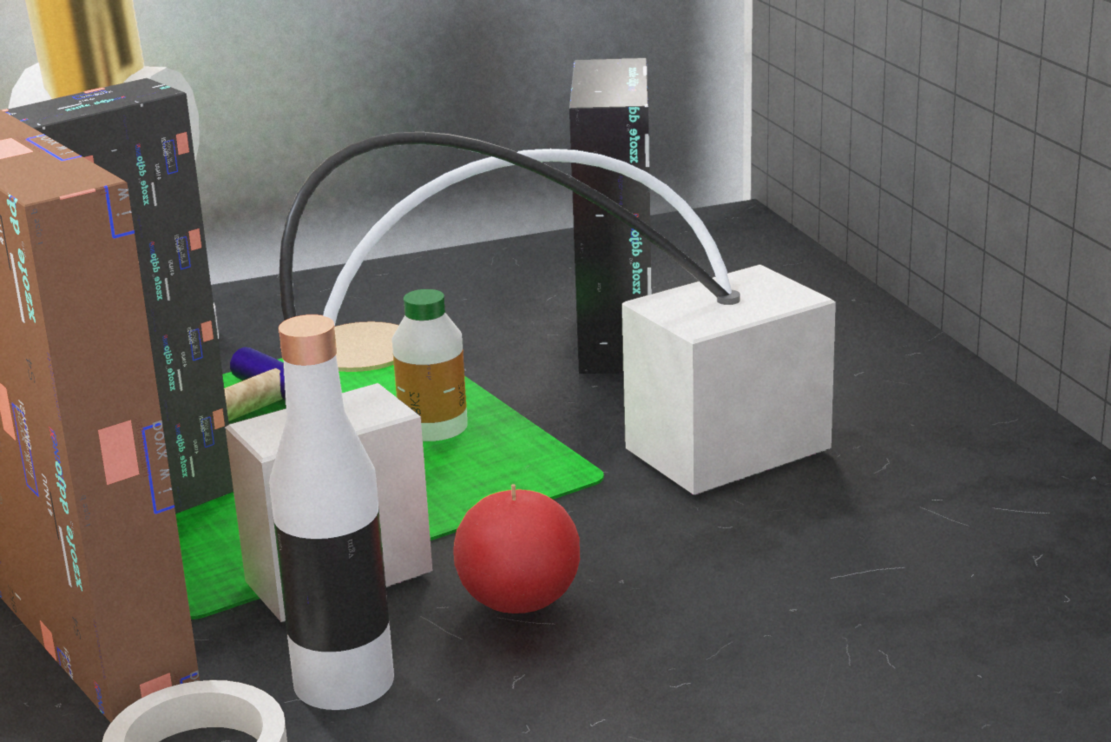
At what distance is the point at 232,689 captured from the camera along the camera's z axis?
1.020 metres

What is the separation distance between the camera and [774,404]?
125.9 centimetres

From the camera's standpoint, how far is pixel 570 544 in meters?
1.103

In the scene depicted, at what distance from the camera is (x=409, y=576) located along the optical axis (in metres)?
1.159

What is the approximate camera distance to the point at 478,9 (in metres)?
1.717

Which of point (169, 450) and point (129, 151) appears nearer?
point (129, 151)

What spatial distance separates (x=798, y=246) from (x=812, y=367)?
44.1 centimetres

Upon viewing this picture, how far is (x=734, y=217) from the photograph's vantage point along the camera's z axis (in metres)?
1.767

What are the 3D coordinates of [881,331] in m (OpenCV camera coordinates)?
(0.275, -0.033, 1.502)

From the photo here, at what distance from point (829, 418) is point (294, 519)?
461mm

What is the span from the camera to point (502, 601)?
1.097 m

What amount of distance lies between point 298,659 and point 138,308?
0.229m

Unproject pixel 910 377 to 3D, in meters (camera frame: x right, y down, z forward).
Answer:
(0.282, 0.005, 1.418)

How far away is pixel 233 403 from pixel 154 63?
420mm

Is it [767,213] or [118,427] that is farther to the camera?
[767,213]

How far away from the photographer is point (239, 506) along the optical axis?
1133 mm

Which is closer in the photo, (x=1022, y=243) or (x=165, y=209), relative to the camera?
(x=165, y=209)
